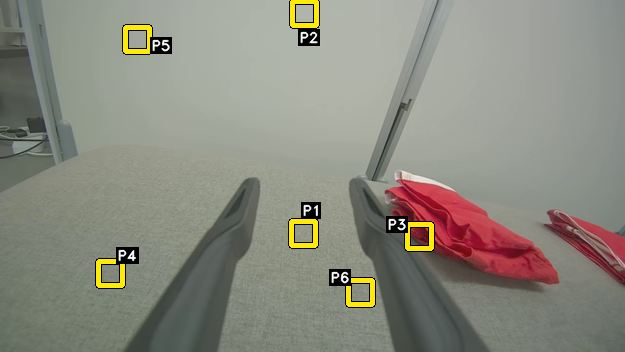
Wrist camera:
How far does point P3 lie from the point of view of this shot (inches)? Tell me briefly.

11.8 inches or so.

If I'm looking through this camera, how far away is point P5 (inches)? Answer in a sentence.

I'd say 24.6 inches.

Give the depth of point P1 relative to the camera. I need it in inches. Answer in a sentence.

Its depth is about 11.4 inches.

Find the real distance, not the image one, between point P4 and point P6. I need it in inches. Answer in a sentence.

I'd say 8.9 inches.

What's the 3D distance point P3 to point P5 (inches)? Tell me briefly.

About 31.9 inches apart.

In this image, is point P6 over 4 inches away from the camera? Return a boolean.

true

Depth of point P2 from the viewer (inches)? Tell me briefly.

Somewhere near 23.5 inches.

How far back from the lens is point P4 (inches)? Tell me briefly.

Roughly 7.9 inches from the viewpoint.

